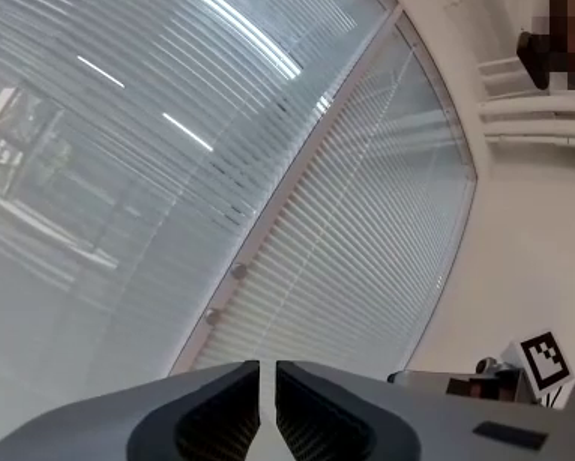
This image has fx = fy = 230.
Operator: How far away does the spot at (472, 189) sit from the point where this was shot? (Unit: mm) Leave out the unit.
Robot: 1250
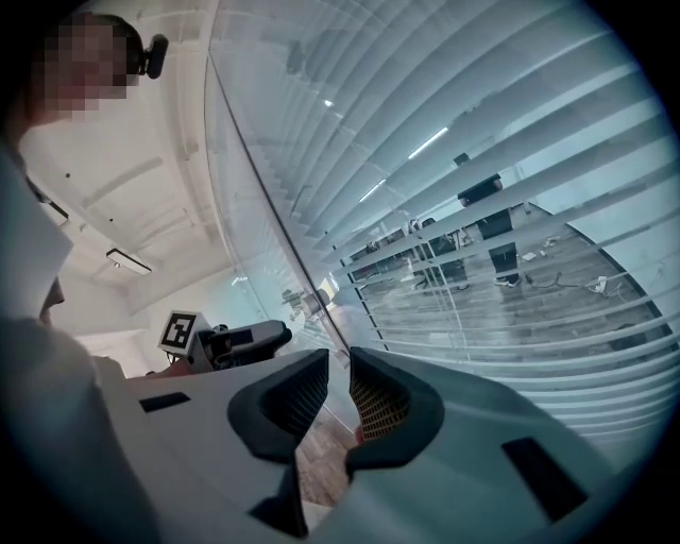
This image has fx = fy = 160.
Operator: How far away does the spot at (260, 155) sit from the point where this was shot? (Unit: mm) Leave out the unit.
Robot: 238
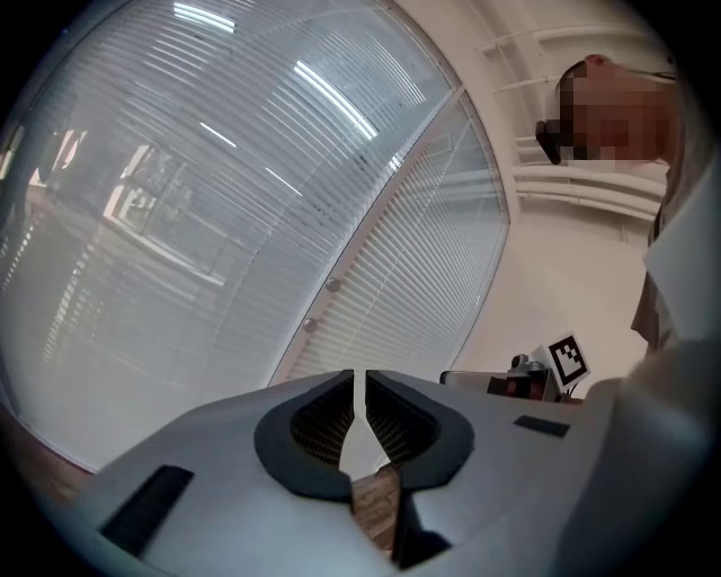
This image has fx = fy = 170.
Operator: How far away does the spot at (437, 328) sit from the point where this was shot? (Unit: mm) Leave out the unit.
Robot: 799
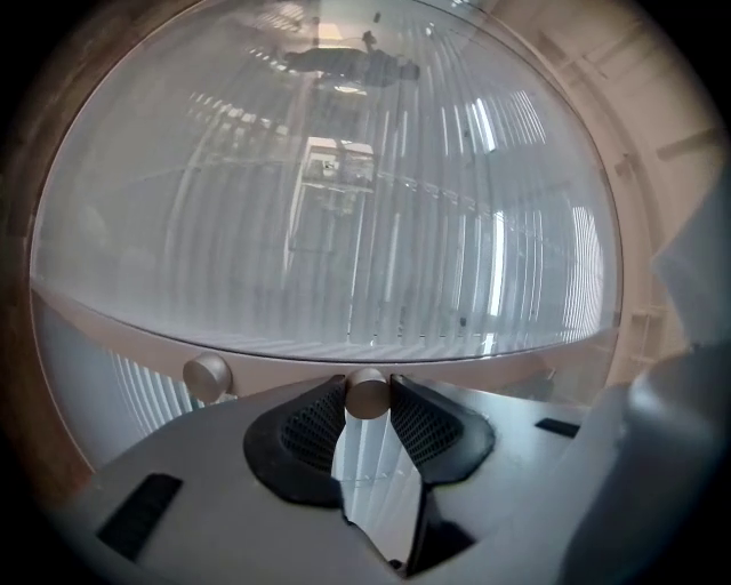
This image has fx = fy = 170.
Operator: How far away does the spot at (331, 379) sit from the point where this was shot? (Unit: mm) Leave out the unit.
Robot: 91
